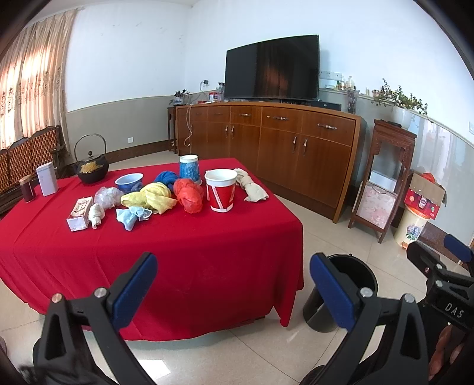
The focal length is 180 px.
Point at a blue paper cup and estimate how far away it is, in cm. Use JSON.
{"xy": [188, 162], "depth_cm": 48.4}
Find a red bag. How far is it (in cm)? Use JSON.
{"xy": [190, 194], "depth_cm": 38.0}
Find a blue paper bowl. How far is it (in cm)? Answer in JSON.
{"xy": [124, 185], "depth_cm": 42.1}
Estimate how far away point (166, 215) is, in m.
0.384
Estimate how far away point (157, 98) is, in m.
2.376
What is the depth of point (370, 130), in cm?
105.8
